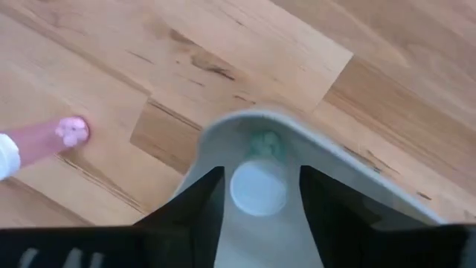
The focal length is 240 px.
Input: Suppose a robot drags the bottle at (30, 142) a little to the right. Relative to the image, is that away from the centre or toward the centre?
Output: Toward the centre
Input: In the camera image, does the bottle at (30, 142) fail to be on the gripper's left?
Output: No
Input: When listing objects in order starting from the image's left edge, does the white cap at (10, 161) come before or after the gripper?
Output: Before
